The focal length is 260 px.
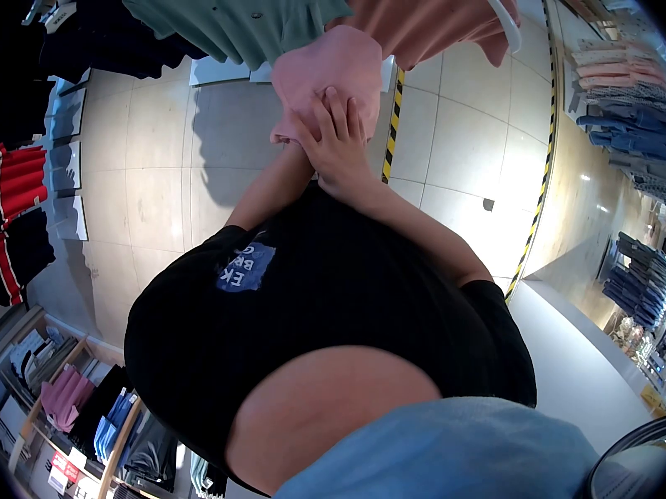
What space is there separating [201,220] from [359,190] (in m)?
1.31

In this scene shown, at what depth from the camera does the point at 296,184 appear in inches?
15.14

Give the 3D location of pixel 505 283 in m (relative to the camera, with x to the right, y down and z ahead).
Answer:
(1.282, 0.246, 1.584)

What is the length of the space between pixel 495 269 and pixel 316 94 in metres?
1.77

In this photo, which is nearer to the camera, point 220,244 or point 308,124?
point 220,244

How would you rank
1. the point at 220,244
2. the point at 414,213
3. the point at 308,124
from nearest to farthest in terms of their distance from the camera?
1. the point at 220,244
2. the point at 308,124
3. the point at 414,213

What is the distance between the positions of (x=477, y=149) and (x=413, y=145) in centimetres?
44.5

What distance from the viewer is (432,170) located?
1.38 m

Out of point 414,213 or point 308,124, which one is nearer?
point 308,124

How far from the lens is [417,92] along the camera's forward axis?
1.19m

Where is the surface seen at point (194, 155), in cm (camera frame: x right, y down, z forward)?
(-77.1, -52.7, 120.3)

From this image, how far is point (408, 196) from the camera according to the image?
1.42 m

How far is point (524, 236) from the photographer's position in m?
1.51

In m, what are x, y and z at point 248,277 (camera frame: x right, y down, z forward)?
(-0.082, 0.027, 0.239)

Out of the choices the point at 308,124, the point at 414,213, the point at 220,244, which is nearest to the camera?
the point at 220,244

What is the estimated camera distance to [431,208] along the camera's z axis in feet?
4.86

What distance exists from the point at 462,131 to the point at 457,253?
126.5 centimetres

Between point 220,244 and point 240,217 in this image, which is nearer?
point 220,244

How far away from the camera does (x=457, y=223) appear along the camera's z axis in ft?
4.95

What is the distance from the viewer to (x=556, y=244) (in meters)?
1.42

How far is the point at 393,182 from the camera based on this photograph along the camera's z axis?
4.566 feet

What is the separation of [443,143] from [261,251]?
1416mm

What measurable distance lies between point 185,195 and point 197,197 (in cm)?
8.6
